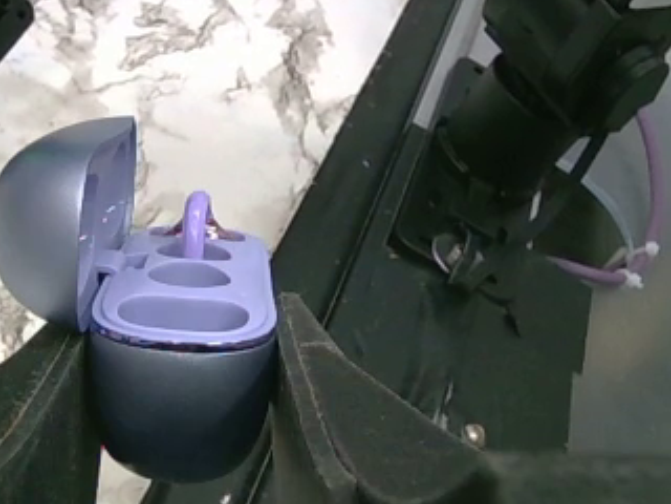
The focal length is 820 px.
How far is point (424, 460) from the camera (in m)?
0.075
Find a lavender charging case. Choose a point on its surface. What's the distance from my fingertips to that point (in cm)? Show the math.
Where the fingertips would meet: pixel (188, 315), depth ≈ 14.9 cm
Lavender charging case: pixel (179, 328), depth ≈ 11.6 cm
Forward = object depth - fingertip depth = 11.6 - 14.9 = -3.3 cm
Right of the fingertips ≈ 0.0 cm
Down from the fingertips ≈ -0.2 cm
Straight-line distance = sqrt(forward^2 + right^2 + down^2) = sqrt((-3.3)^2 + 0.0^2 + (-0.2)^2) = 3.3 cm
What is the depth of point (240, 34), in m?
0.485
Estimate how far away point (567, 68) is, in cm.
37.4
